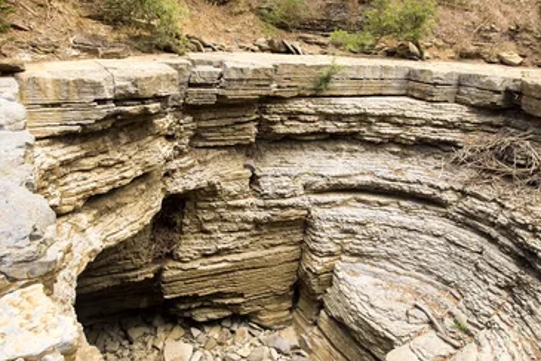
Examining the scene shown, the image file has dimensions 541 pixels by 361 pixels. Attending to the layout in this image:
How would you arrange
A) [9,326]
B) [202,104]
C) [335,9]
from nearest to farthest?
[9,326] → [202,104] → [335,9]

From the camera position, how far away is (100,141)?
13.5 feet

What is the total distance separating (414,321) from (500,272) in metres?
1.26

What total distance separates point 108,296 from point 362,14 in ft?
28.2

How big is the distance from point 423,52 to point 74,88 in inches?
263

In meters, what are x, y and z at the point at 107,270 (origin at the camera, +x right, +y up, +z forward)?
(-2.21, -1.20, 5.74)

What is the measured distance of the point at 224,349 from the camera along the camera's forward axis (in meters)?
6.47

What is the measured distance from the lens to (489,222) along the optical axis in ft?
16.5

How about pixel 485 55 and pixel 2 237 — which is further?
pixel 485 55

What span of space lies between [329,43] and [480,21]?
15.7 ft

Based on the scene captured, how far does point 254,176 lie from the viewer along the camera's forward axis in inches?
236

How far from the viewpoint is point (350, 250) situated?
6.06 meters

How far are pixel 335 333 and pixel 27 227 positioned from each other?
202 inches

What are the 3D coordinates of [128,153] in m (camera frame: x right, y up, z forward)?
(-1.53, 0.32, 4.39)

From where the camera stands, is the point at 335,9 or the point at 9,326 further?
the point at 335,9

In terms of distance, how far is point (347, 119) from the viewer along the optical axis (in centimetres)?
582

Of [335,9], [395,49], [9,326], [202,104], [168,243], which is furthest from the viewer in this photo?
[335,9]

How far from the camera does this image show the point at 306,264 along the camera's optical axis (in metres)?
6.41

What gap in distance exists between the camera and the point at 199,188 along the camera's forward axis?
567 cm

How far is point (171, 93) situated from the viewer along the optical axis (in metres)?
4.45

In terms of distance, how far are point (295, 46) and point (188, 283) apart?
4.68 m

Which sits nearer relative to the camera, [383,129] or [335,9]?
[383,129]

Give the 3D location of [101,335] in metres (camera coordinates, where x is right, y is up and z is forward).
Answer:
(-2.60, -2.39, 6.65)
